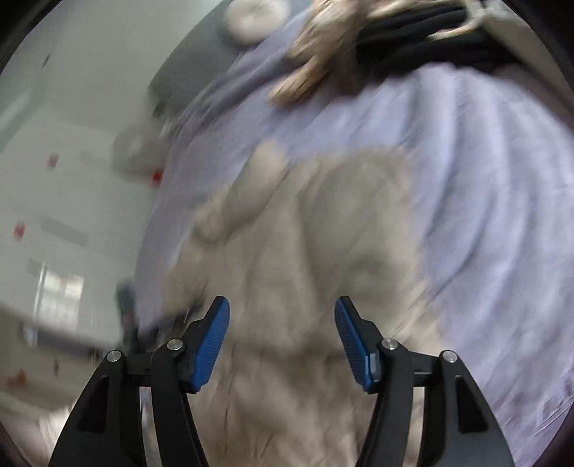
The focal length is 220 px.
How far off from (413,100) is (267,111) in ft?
1.39

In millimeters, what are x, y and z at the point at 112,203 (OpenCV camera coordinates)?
(-1480, -349, 1470)

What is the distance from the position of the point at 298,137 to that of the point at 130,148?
1841 mm

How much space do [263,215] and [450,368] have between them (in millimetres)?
271

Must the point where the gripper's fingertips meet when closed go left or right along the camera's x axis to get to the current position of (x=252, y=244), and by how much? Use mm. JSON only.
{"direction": "left", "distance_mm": 41}

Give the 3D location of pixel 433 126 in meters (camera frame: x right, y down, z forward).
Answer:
(0.166, -0.129, 0.172)

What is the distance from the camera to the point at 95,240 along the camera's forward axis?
1272 mm

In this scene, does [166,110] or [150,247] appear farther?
[166,110]

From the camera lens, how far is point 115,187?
4.986 feet

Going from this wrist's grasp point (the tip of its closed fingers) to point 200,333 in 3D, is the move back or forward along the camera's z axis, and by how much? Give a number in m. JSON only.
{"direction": "back", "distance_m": 0.043}

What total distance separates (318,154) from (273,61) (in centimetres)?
57.4

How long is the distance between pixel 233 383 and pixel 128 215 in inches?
76.03

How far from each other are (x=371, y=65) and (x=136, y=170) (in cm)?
203.0

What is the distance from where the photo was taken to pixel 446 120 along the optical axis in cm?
16.2

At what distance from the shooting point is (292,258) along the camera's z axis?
9.80 inches

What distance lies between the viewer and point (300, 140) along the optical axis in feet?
1.18

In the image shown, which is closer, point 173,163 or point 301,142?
point 301,142

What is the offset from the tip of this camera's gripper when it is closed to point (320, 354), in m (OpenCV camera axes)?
(0.034, 0.065, 0.053)

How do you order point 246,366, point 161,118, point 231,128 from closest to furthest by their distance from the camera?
1. point 246,366
2. point 231,128
3. point 161,118

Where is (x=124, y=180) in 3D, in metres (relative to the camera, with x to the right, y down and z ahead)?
(-1.489, -0.598, 1.621)

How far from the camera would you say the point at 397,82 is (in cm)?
23.3

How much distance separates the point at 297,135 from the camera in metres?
0.37

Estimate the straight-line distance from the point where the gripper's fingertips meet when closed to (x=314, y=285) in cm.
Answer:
9.2

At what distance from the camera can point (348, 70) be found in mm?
286

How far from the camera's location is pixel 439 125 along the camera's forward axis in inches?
6.58

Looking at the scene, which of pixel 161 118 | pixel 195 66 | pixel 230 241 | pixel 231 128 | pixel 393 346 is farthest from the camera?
pixel 161 118

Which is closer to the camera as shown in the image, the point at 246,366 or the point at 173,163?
the point at 246,366
